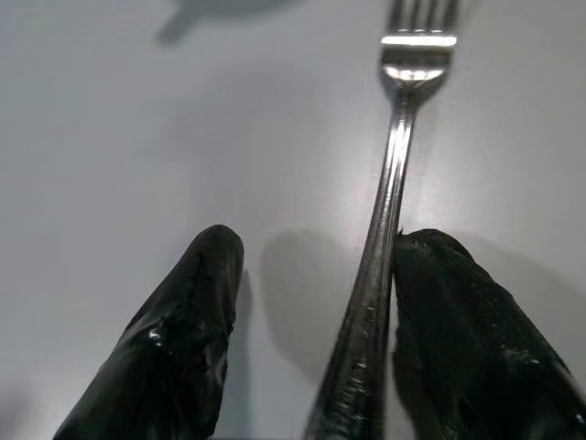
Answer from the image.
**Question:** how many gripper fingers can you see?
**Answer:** two

**Question:** How far away does the fork at pixel 393,175 sit from the point where this was shot in centimeters? Return JSON.
**Answer:** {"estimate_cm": 10.9}

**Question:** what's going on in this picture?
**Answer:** two shiny black gripper fingers are on either side of a silver metal fork lying on a pale, smooth surface.

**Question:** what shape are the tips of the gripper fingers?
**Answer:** rounded

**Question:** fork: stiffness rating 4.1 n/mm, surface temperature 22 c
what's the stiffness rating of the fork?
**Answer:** 4.1 n/mm

